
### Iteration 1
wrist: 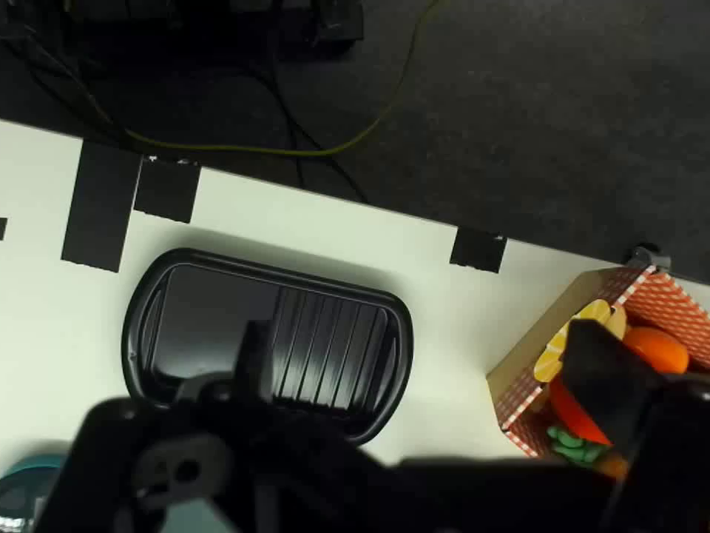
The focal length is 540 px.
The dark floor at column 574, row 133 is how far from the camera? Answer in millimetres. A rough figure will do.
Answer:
1289 mm
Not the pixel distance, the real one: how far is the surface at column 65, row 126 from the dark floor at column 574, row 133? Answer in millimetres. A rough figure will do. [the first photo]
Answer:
1132 mm

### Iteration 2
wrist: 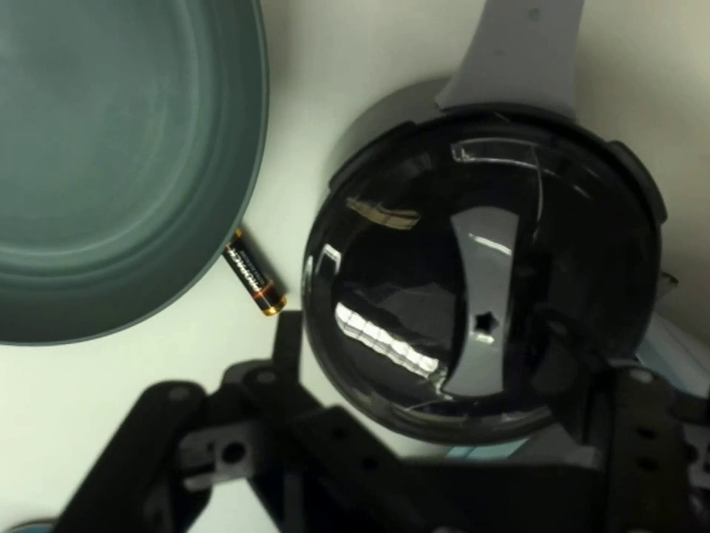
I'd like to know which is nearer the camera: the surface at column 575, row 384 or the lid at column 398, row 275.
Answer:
the surface at column 575, row 384
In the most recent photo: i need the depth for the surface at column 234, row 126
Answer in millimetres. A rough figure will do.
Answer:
218 mm
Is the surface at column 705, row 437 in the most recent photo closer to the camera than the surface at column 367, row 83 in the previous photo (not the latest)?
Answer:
yes
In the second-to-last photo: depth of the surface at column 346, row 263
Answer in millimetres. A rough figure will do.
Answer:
501 mm
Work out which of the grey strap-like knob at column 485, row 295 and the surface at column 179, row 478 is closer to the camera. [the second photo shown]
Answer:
the surface at column 179, row 478
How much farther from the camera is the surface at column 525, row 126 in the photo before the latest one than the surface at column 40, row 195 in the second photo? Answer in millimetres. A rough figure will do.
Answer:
1020 mm
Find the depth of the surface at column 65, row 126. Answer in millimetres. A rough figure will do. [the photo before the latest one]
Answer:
1119 mm
